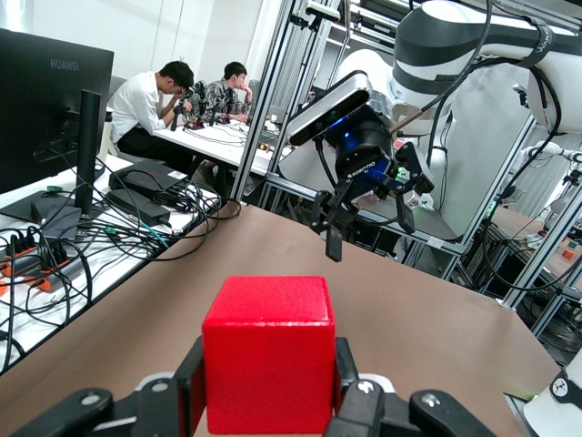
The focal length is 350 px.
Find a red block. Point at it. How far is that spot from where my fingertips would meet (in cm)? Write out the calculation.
Where the fingertips would meet: pixel (271, 355), depth ≈ 16.4 cm
Red block: pixel (269, 325), depth ≈ 12.8 cm
Forward = object depth - fingertip depth = 12.8 - 16.4 = -3.6 cm
Right of the fingertips ≈ 0.2 cm
Down from the fingertips ≈ -2.5 cm
Distance = √(forward² + right² + down²) = √((-3.6)² + 0.2² + (-2.5)²) = 4.4 cm
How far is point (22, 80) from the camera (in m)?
0.719
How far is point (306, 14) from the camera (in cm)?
119.1
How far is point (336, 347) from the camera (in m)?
0.133
